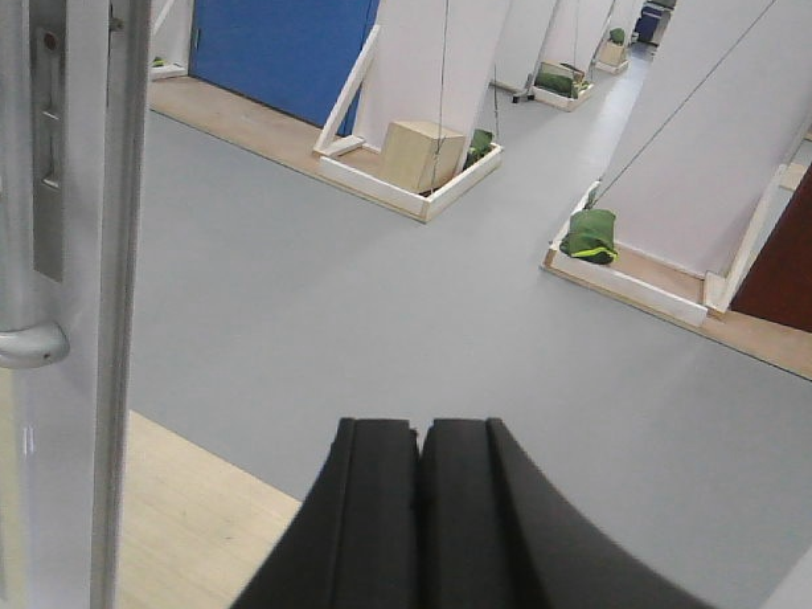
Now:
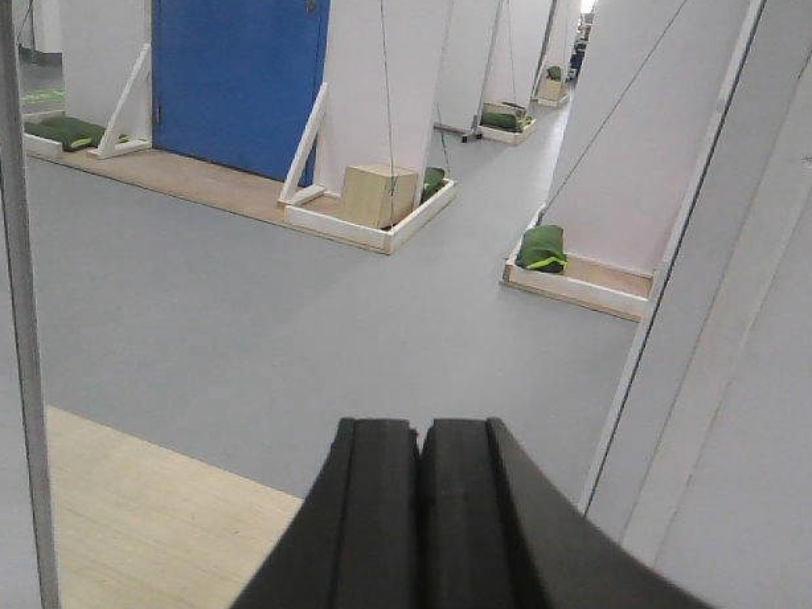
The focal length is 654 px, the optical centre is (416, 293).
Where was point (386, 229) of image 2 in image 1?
[425, 195]
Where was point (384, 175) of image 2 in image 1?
[430, 136]
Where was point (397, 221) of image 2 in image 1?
[437, 187]
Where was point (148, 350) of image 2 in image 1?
[158, 307]
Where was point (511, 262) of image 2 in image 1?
[555, 247]
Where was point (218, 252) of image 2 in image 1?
[245, 201]
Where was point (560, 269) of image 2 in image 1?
[608, 261]
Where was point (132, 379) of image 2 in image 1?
[137, 339]
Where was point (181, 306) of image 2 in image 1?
[199, 259]
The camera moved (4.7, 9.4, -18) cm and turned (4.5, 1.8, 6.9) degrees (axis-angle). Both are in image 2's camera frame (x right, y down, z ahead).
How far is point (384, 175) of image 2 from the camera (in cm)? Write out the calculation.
Same point in image 1: (430, 136)
Lens distortion: small
Corrected for the turn = (430, 136) rotated by (-4.5, -1.8, -6.9) degrees = (394, 190)
Parallax in y = 190 − 175 = 15 px
Pixels from centre = 190 − 293 = -103 px
Depth = (focal length × move down − pixels from centre × move ahead) / parallax = (654 × 9.4 − (-103) × (-18)) / 15 = (6147.6 − 1854) / 15 = 4293.6 / 15 = 286.2 cm
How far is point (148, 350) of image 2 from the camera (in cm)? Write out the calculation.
Same point in image 1: (158, 307)
Lens distortion: small
Corrected for the turn = (158, 307) rotated by (-4.5, -1.8, -6.9) degrees = (139, 392)
Parallax in y = 392 − 350 = 42 px
Pixels from centre = 392 − 293 = 99 px
Depth = (focal length × move down − pixels from centre × move ahead) / parallax = (654 × 9.4 − 99 × (-18)) / 42 = (6147.6 − (-1782)) / 42 = 7929.6 / 42 = 188.8 cm
